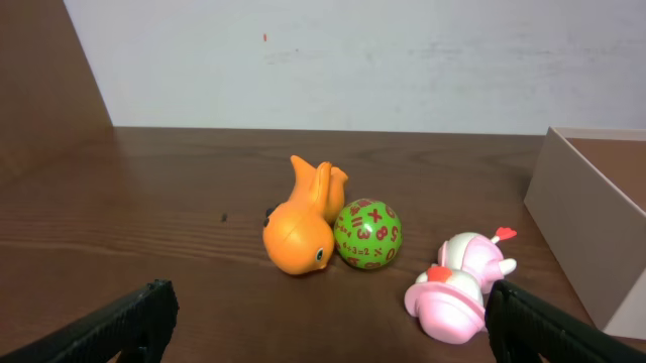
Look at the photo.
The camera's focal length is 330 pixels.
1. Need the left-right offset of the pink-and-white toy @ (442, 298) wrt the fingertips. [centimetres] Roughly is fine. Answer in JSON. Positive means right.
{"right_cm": 9}
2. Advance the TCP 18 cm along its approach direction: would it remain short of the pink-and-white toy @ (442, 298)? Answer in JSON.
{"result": false}
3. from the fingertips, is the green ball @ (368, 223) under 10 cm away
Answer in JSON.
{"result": false}
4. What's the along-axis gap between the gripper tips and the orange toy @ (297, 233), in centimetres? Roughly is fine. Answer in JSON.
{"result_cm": 17}
